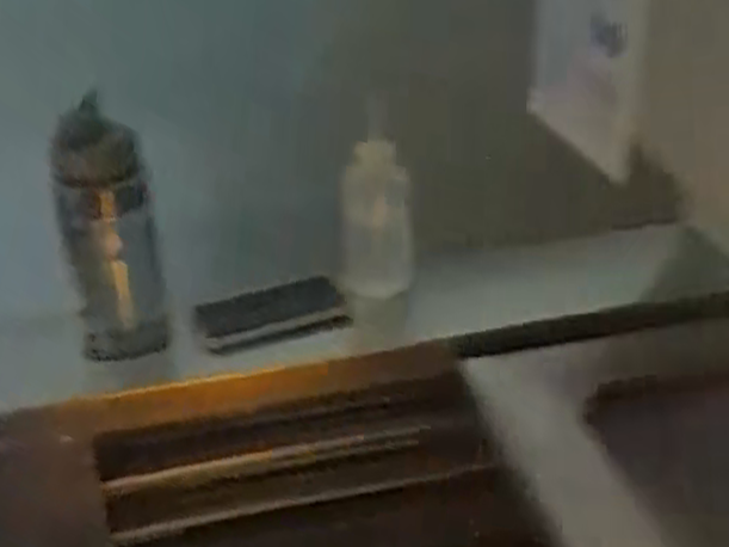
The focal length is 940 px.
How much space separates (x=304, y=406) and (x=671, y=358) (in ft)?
1.303

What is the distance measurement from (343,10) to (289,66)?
0.207 m

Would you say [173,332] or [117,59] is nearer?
[173,332]

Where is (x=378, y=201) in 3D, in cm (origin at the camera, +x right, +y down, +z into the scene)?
(1.5, -7.6, 99.4)

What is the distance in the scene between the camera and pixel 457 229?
1192mm

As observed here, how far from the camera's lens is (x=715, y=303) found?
0.983 meters

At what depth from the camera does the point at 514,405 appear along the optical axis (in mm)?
965

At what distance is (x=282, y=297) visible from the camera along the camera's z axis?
3.536 feet

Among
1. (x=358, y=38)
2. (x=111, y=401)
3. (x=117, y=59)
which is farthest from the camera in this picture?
(x=117, y=59)

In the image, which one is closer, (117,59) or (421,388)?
(421,388)

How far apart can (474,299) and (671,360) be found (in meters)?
0.356

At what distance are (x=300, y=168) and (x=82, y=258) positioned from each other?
1.012 ft

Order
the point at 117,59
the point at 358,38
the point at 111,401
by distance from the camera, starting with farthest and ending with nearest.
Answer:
the point at 117,59, the point at 111,401, the point at 358,38

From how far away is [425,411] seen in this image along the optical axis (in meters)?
0.991

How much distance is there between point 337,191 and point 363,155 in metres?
0.124

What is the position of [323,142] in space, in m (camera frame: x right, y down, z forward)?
(-0.045, -0.145, 1.037)

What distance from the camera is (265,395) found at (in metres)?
0.974

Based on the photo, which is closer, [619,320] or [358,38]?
[358,38]

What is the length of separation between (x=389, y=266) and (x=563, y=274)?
1.040 feet

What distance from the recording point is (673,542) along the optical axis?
3.454ft

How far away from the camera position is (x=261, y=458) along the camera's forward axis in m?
0.996

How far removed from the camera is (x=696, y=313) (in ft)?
3.258

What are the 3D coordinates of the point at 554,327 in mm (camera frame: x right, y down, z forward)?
(212, 61, 1056)
